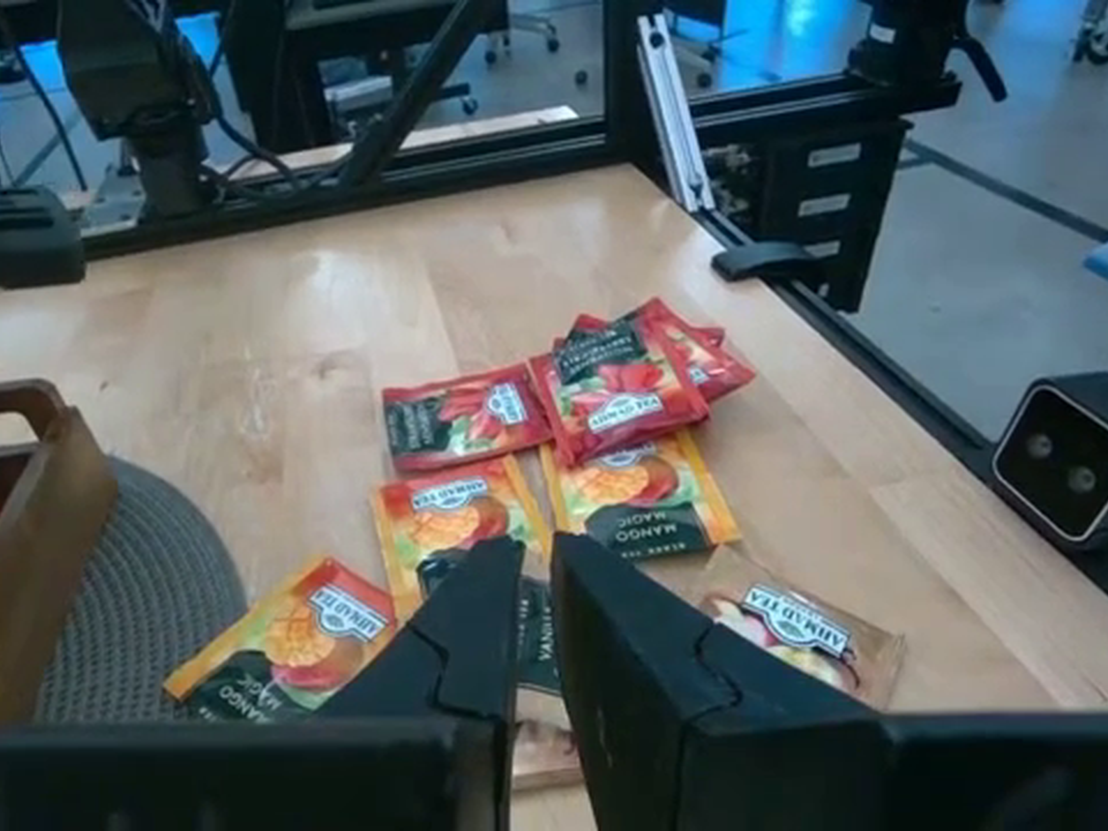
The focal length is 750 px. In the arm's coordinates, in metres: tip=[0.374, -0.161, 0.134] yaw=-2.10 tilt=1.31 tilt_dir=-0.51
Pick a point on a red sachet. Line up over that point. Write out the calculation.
Red sachet: at (462, 418)
Going straight down, the gripper lands: below the picture
Gap right in the picture ≈ -0.018 m
Gap up in the picture ≈ 0.212 m
Picture right, in the arm's axes = (cos(yaw), sin(yaw)) = (cos(-2.10), sin(-2.10)) = (-0.505, -0.863)
Picture up, in the arm's axes = (-sin(yaw), cos(yaw)) = (0.863, -0.505)
Move = gap right · picture right + gap up · picture up = -0.018 · (-0.505, -0.863) + 0.212 · (0.863, -0.505) = (0.192, -0.092) m
New position = tip + move = (0.374, -0.161) + (0.192, -0.092) = (0.566, -0.253) m
Distance to move = √(0.192² + (-0.092)²) = 0.213 m
Lined up before the move (within 0.02 m)? 0.213 ≥ 0.02, so no
